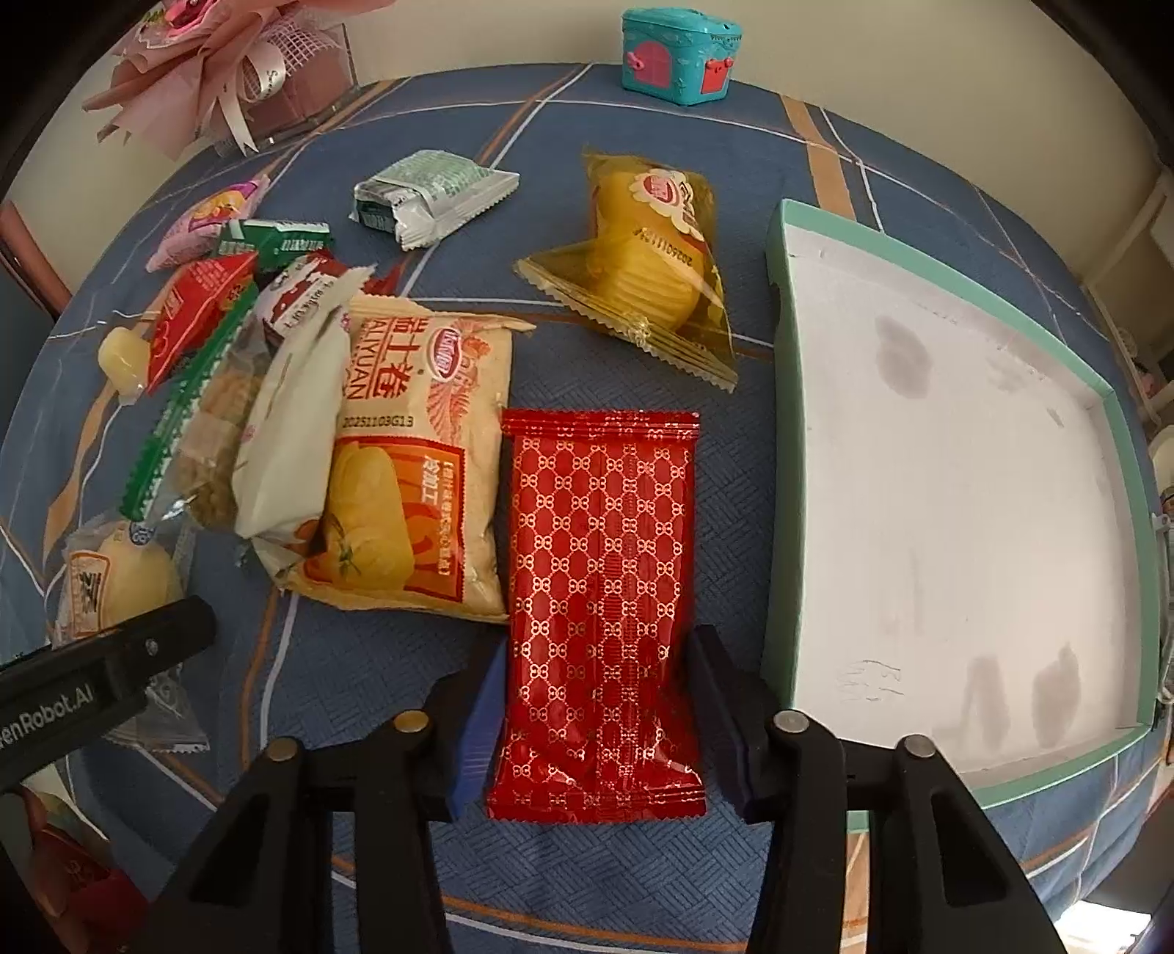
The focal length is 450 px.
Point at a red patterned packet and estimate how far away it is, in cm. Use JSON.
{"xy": [602, 588], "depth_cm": 11.6}
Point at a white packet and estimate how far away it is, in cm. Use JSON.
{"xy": [294, 419], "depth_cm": 7.3}
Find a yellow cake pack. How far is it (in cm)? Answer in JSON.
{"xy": [646, 265], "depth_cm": 12.1}
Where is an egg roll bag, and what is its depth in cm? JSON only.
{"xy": [419, 470], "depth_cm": 10.8}
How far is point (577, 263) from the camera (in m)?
0.125
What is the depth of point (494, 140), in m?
0.207
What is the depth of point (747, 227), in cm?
18.3
